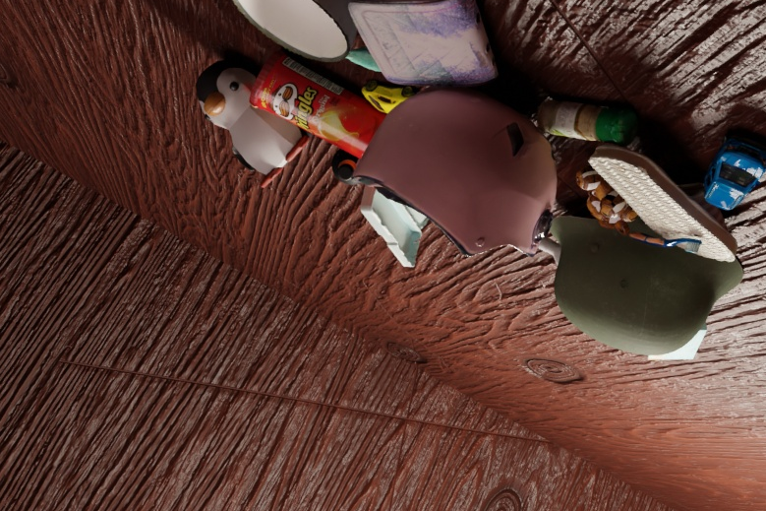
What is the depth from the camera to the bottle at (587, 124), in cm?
99.6
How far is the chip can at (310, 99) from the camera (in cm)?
126.2
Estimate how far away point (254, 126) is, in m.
1.312
